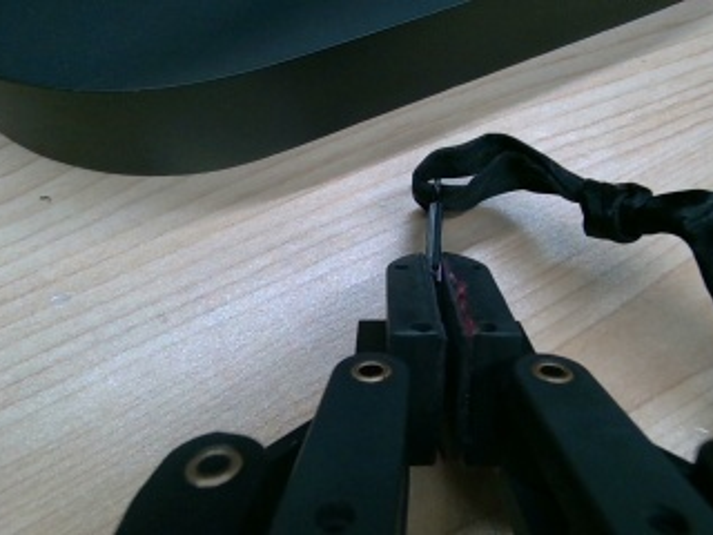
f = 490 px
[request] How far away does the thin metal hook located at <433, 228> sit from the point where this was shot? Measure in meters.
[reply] ~0.100 meters.
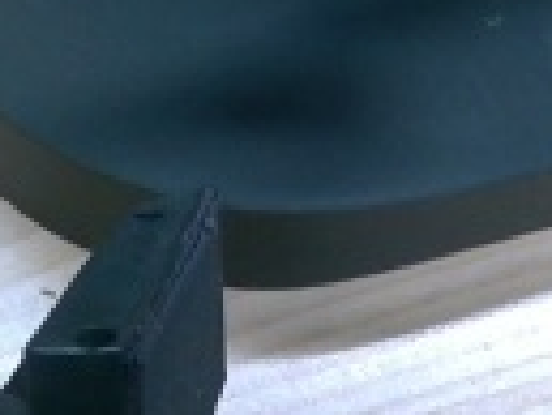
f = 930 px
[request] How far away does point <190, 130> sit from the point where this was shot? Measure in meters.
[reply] ~0.202 meters.
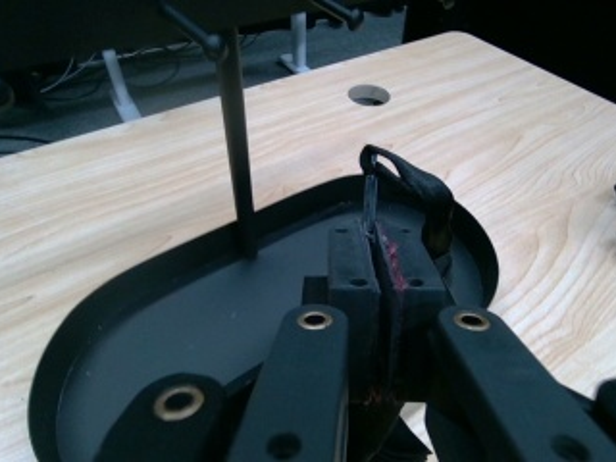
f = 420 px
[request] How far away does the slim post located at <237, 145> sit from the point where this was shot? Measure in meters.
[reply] ~0.233 meters.
